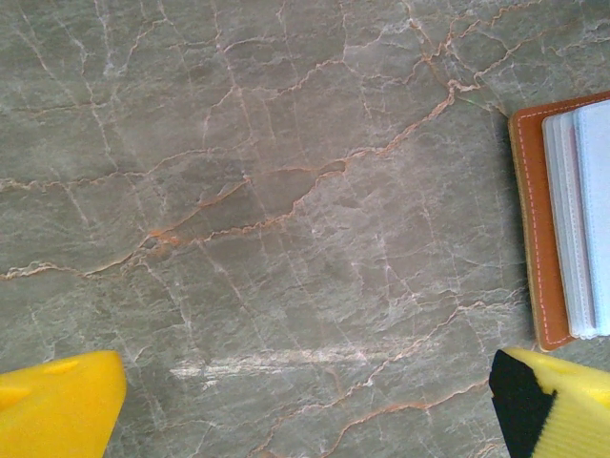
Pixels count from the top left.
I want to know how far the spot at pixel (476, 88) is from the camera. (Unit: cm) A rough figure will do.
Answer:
approx. 15 centimetres
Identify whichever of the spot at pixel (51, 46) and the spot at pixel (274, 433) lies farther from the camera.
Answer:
the spot at pixel (274, 433)
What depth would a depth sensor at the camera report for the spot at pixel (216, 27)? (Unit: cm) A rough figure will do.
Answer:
approx. 13 centimetres
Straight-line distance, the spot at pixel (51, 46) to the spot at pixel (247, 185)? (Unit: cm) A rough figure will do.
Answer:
approx. 7 centimetres
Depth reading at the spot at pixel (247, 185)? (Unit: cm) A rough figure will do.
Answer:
approx. 13 centimetres
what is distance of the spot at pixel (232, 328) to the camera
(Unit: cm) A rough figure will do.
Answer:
approx. 14 centimetres
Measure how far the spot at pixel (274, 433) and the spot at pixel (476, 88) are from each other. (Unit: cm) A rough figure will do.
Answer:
approx. 16 centimetres
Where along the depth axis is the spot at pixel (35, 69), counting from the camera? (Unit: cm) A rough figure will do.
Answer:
approx. 11 centimetres
